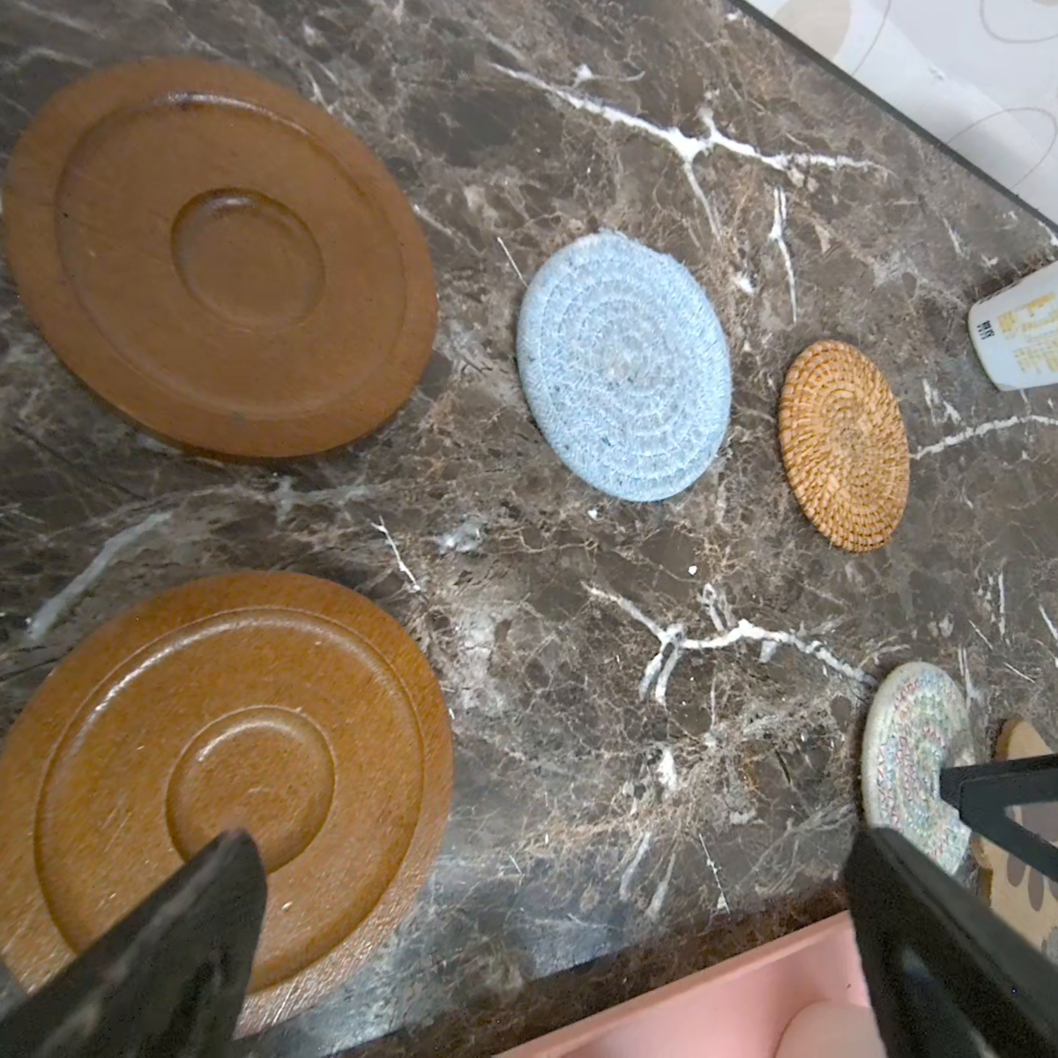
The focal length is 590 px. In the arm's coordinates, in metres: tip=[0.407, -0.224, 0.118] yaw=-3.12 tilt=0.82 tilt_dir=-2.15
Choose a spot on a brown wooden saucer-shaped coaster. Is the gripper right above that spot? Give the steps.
Brown wooden saucer-shaped coaster: at (214, 787)
Spot straight below the gripper: (388, 766)
Gap right in the picture ≈ -0.044 m
Gap up in the picture ≈ -0.002 m
Picture right, in the arm's axes = (cos(yaw), sin(yaw)) = (cos(-3.12), sin(-3.12)) = (-1.000, -0.022)
Picture up, in the arm's axes = (-sin(yaw), cos(yaw)) = (0.022, -1.000)
Move = gap right × picture right + gap up × picture up = -0.044 × (-1.000, -0.022) + (-0.002) × (0.022, -1.000) = (0.044, 0.003) m
New position = tip + move = (0.407, -0.224) + (0.044, 0.003) = (0.451, -0.221) m
Length of the move = √(0.044² + 0.003²) = 0.044 m
Lined up (within 0.02 m)? 0.044 ≥ 0.02, so no
